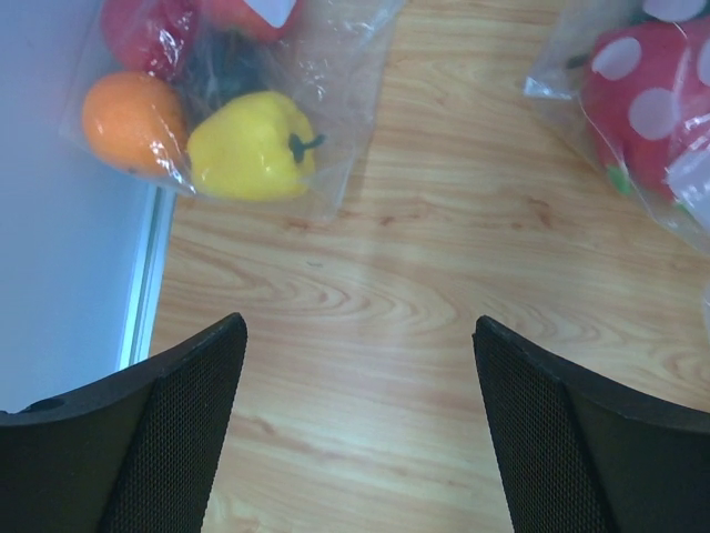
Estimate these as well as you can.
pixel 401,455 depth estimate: 32.8 centimeters
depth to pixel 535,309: 31.6 centimeters
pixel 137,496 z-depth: 7.7 centimeters
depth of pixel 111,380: 8.8 centimeters
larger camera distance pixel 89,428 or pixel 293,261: Pixel 293,261
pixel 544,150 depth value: 31.7 centimeters
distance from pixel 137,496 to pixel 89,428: 2.3 centimeters
